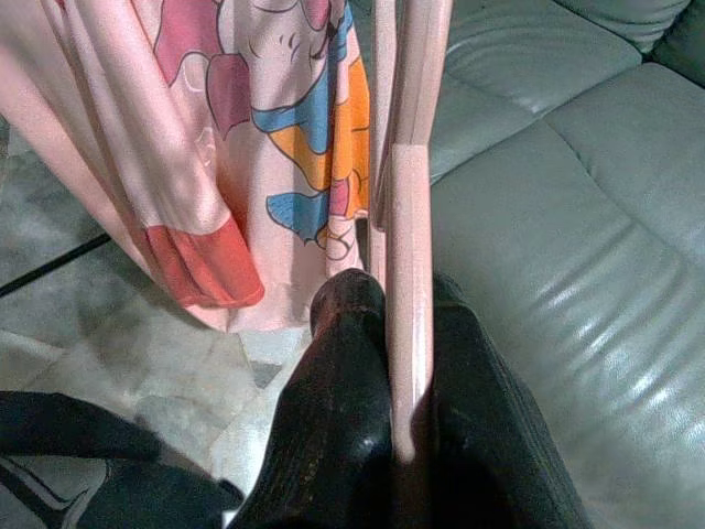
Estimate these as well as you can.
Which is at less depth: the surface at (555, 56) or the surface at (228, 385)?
The surface at (555, 56), I think.
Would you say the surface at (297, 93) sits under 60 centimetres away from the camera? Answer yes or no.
Yes.
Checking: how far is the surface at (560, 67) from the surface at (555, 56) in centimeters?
Somewhere around 2.3 centimetres.
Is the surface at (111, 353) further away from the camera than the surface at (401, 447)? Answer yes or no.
Yes.
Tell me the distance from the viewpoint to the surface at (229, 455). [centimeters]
Approximately 69.1 centimetres.
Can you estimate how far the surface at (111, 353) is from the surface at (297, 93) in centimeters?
Approximately 66.2 centimetres.
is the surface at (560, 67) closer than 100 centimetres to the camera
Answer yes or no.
Yes.
